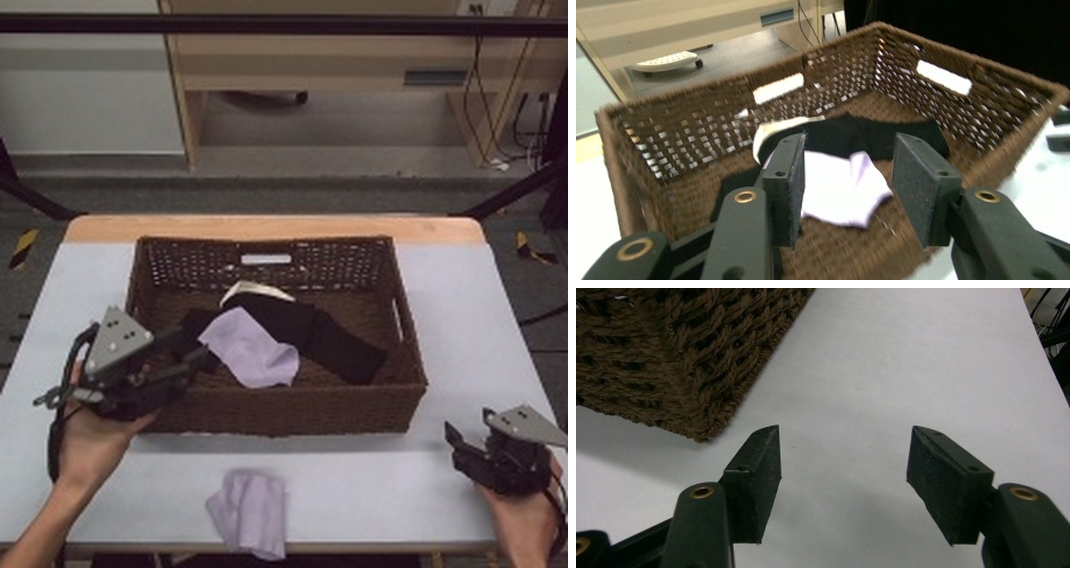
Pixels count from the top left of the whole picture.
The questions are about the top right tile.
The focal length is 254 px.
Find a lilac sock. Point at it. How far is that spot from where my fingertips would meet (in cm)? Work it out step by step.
Where the fingertips would meet: at (845, 156), depth ≈ 11.4 cm
Lilac sock: at (844, 189), depth ≈ 29.7 cm
Forward = object depth - fingertip depth = 29.7 - 11.4 = 18.3 cm
Right of the fingertips ≈ 1.5 cm
Down from the fingertips ≈ 5.1 cm
Distance = √(forward² + right² + down²) = √(18.3² + 1.5² + 5.1²) = 19.1 cm
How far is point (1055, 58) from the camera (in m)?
0.942
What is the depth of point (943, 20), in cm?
125.3
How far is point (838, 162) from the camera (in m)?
0.316
